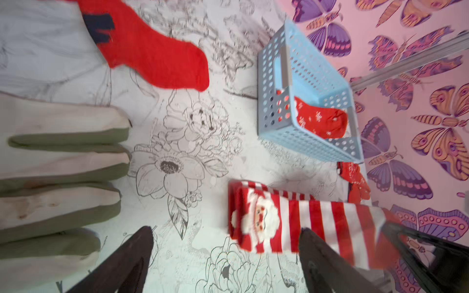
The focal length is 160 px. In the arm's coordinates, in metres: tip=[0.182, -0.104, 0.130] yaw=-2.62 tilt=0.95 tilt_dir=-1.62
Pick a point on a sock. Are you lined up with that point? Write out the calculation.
Sock: at (168, 61)
Spot straight below the gripper: (162, 216)
Gap right in the image ≈ -0.013 m (measured parallel to the ground, though from here the point appears right of the landing spot)
Gap up in the image ≈ 0.190 m
Image right, in the arm's axes = (cos(yaw), sin(yaw)) = (cos(-2.62), sin(-2.62)) = (-0.867, -0.498)
Image up, in the arm's axes = (-sin(yaw), cos(yaw)) = (0.498, -0.867)
Move = gap right × image right + gap up × image up = -0.013 × (-0.867, -0.498) + 0.190 × (0.498, -0.867) = (0.106, -0.158) m
Goal = tip + move = (0.182, -0.104) + (0.106, -0.158) = (0.288, -0.262) m
Distance to move = √(0.106² + (-0.158)²) = 0.190 m
Lined up (within 0.02 m)? 0.190 ≥ 0.02, so no
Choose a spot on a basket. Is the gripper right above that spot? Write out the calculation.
Basket: at (303, 72)
Spot straight below the gripper: (162, 216)
Gap right in the image ≈ 0.301 m
Gap up in the image ≈ 0.297 m
Image right, in the arm's axes = (cos(yaw), sin(yaw)) = (cos(-2.62), sin(-2.62)) = (-0.867, -0.498)
Image up, in the arm's axes = (-sin(yaw), cos(yaw)) = (0.498, -0.867)
Move = gap right × image right + gap up × image up = 0.301 × (-0.867, -0.498) + 0.297 × (0.498, -0.867) = (-0.113, -0.407) m
Goal = tip + move = (0.182, -0.104) + (-0.113, -0.407) = (0.069, -0.511) m
Distance to move = √((-0.113)² + (-0.407)²) = 0.422 m
Lined up (within 0.02 m)? 0.422 ≥ 0.02, so no
